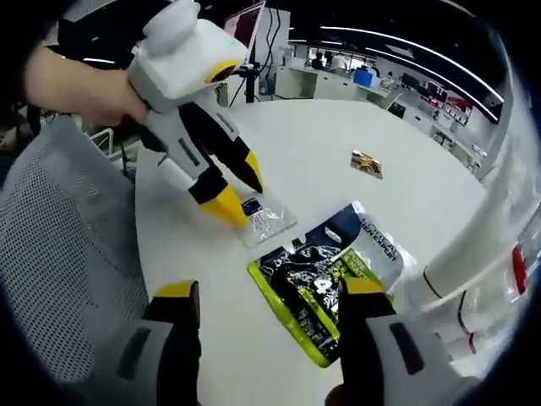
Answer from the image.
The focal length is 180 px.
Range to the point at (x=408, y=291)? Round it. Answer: 13cm
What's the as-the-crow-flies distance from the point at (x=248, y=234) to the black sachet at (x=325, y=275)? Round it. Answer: 9cm
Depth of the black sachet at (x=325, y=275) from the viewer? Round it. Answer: 15cm
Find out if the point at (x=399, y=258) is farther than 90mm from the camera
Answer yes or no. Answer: yes
